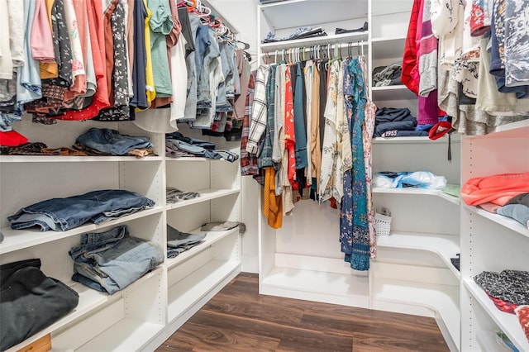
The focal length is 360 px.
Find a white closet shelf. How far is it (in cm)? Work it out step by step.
Location: (317, 286)
Edges: (262, 280), (368, 292)
Size in the image = sqrt((368 - 262)^2 + (292 - 280)^2) = 107 px
Actual size ≈ 69.7 cm
Distance = focal length * actual size / size in the image = 360 * 69.7 / 107 = 234.5 cm
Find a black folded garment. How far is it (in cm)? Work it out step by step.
Location: (351, 30)
Edges: (334, 32), (367, 27)
Size in the image = sqrt((367 - 334)^2 + (32 - 27)^2) = 33 px
Actual size ≈ 20.3 cm
Distance = focal length * actual size / size in the image = 360 * 20.3 / 33 = 221.5 cm
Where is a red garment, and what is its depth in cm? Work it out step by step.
Location: (289, 127)
Edges: (287, 68), (293, 186)
Size in the image = sqrt((293 - 287)^2 + (186 - 68)^2) = 118 px
Actual size ≈ 68.3 cm
Distance = focal length * actual size / size in the image = 360 * 68.3 / 118 = 208.4 cm
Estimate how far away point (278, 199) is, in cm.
223.2
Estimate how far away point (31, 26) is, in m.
1.14
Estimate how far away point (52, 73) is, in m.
1.18
